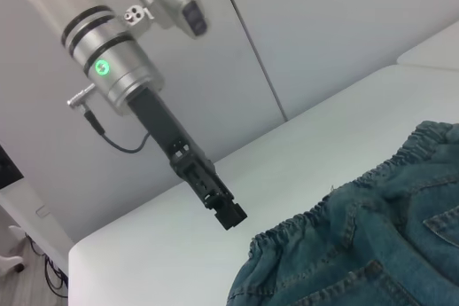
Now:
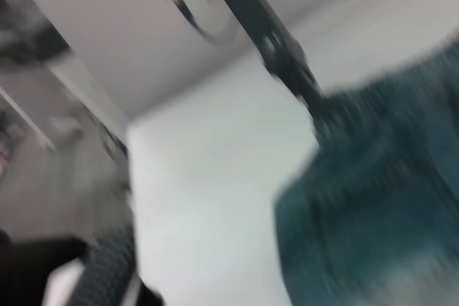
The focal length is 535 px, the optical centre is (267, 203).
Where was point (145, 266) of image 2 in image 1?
out of view
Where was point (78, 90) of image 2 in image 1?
[21, 218]
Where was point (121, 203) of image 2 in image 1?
out of view
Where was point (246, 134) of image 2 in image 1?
[192, 246]
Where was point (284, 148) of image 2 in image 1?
[232, 258]
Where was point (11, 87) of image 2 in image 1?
out of view
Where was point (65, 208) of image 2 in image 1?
out of view
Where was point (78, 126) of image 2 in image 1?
[20, 260]
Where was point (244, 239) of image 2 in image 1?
out of view
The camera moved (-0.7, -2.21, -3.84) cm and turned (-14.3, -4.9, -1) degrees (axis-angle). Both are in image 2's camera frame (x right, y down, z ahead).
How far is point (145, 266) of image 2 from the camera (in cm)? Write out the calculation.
In image 1: out of view, so can't triangulate
Depth ≈ 55.3 cm
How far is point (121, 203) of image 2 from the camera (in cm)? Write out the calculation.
In image 1: out of view, so can't triangulate
Depth ≈ 212.7 cm
